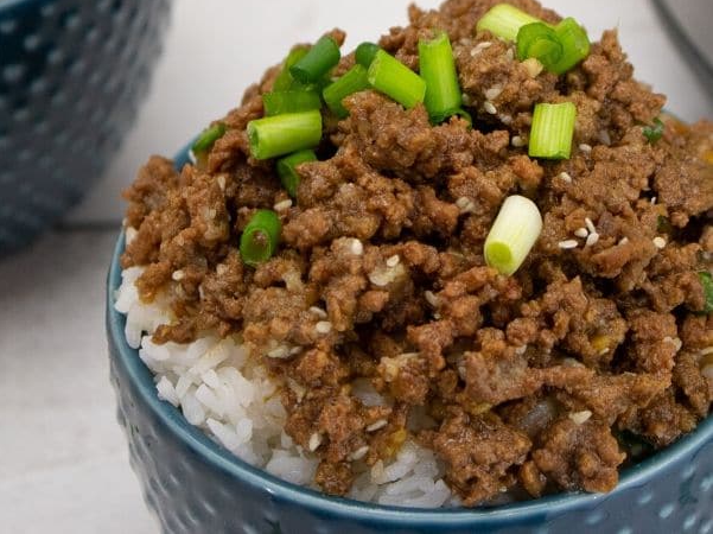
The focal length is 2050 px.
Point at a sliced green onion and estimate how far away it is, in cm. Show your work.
Position in the image: (439, 77)
Edges: (434, 38), (444, 119)
Span in the image = sqrt((444 - 434)^2 + (119 - 38)^2) = 82 px
True span ≈ 1.5 cm
Distance = focal length * true span / span in the image = 2050 * 1.5 / 82 = 37.5 cm
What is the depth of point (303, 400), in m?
0.359
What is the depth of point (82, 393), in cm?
50.0
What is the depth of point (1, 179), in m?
0.490
